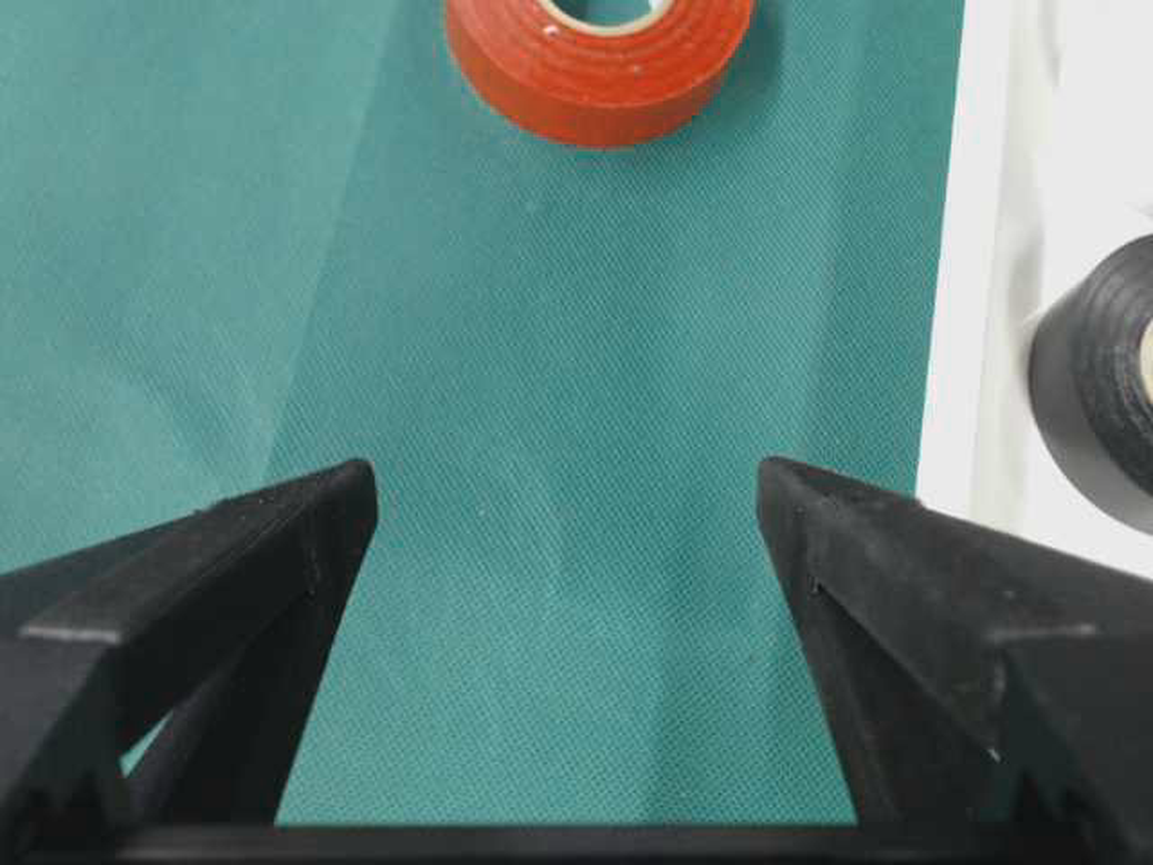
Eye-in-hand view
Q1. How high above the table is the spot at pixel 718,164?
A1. about 0.0 cm

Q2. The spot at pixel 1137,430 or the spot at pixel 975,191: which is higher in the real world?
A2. the spot at pixel 975,191

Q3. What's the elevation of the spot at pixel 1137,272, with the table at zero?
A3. about 2.1 cm

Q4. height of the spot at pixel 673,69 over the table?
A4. about 1.9 cm

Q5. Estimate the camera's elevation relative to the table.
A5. about 25.3 cm

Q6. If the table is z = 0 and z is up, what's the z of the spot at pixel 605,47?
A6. about 1.9 cm

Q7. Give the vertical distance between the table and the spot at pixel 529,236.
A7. about 0.0 cm

